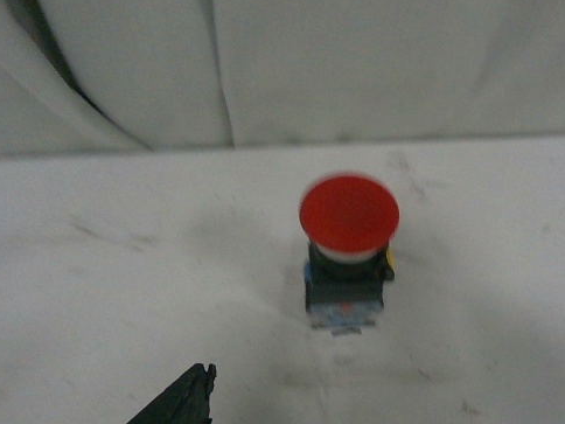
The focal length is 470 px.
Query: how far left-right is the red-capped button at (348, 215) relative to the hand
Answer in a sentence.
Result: The lateral shift required before the jaws line up with the red-capped button at (348, 215) is 0.3 in to the left.
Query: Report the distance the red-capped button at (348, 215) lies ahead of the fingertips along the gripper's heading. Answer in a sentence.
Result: The forward offset of the red-capped button at (348, 215) from the gripper's fingertips along the tool axis is 3.3 in.
